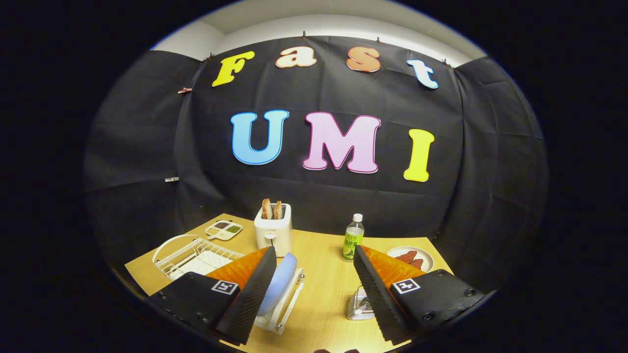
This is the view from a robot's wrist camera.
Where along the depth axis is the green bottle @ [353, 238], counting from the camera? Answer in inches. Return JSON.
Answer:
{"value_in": 18.1}
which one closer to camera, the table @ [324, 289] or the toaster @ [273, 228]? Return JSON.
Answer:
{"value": "table"}
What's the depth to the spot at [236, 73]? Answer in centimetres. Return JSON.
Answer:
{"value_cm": 61.1}
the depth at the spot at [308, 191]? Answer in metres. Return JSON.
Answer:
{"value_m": 0.730}
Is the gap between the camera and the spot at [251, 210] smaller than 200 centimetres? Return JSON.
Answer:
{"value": true}
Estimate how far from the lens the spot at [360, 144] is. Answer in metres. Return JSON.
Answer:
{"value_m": 0.672}
